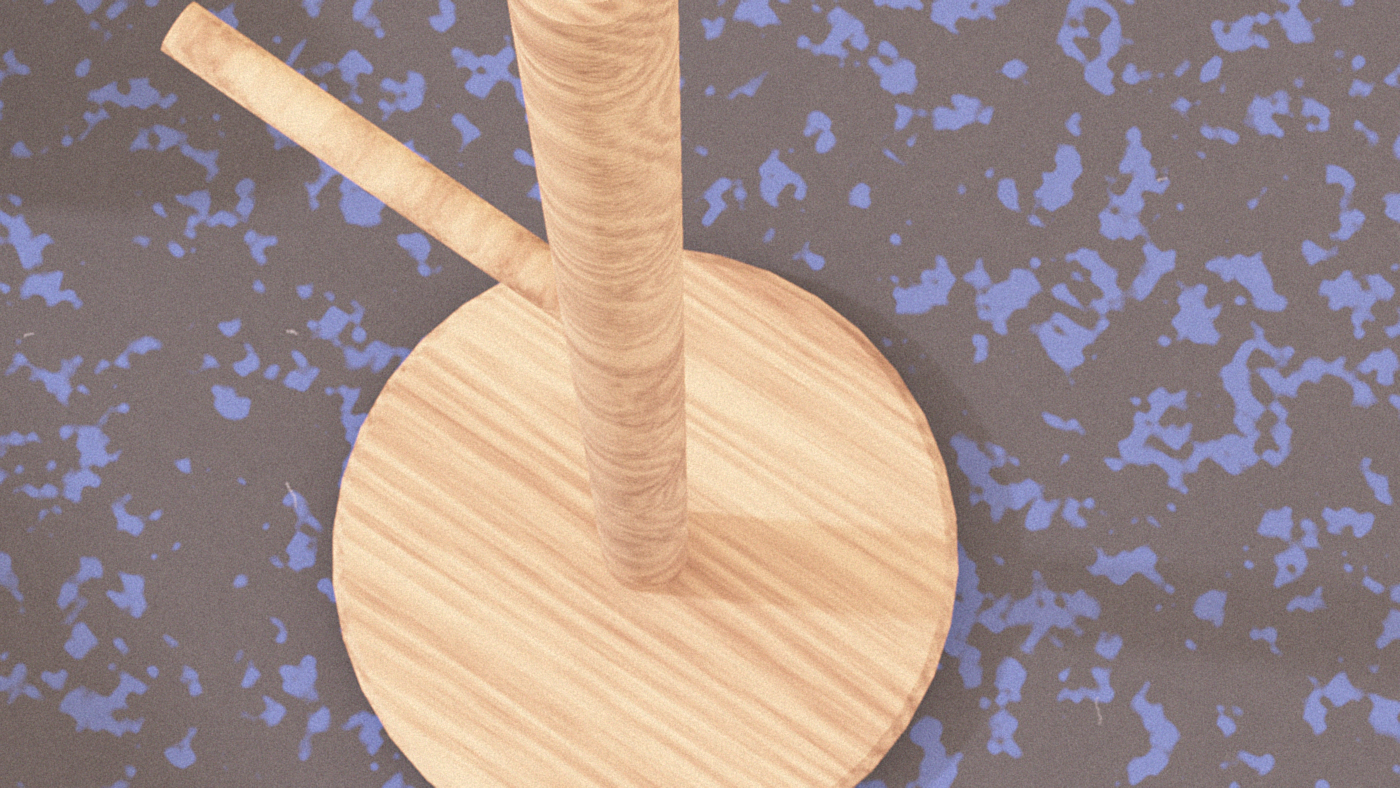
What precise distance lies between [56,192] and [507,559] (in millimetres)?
144

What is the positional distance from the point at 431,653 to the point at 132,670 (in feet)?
0.239

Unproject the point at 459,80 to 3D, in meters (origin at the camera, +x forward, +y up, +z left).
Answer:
(0.899, 0.076, 0.058)

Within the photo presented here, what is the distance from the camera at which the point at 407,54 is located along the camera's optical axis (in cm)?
90.0

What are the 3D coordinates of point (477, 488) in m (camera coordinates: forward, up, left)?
(0.865, -0.022, 0.052)

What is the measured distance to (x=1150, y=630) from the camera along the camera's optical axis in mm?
873

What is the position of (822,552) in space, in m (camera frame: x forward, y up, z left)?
(0.862, -0.037, -0.029)

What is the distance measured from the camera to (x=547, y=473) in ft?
2.840

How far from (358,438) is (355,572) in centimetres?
3.2

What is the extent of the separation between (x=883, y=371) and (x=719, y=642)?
7.5 cm

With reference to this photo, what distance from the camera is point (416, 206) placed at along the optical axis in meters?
0.620

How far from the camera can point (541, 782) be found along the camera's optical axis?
2.795 feet

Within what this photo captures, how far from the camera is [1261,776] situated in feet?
2.841

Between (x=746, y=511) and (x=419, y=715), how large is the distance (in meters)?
0.090

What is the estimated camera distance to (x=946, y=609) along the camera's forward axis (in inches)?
33.90

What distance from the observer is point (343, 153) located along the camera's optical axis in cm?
62.0

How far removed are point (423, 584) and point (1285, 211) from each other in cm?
22.6

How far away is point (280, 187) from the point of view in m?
0.894
